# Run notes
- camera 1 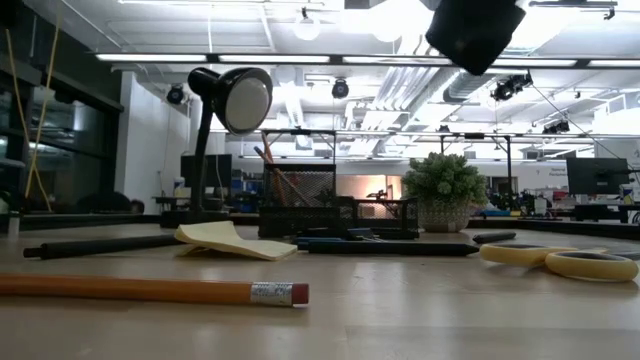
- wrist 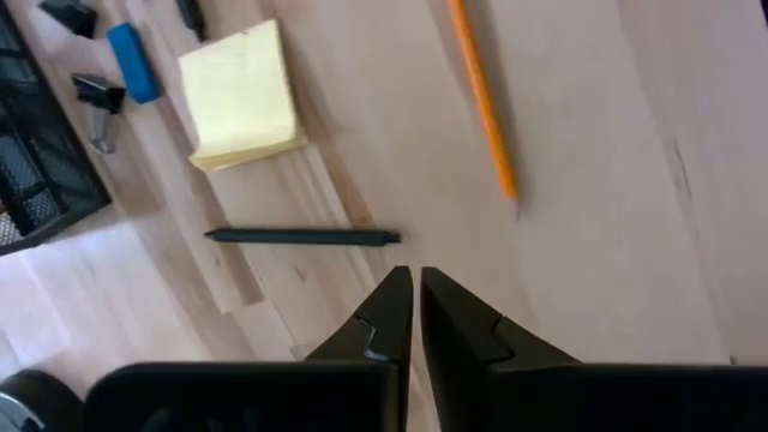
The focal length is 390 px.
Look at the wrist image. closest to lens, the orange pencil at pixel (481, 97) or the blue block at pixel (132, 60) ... orange pencil
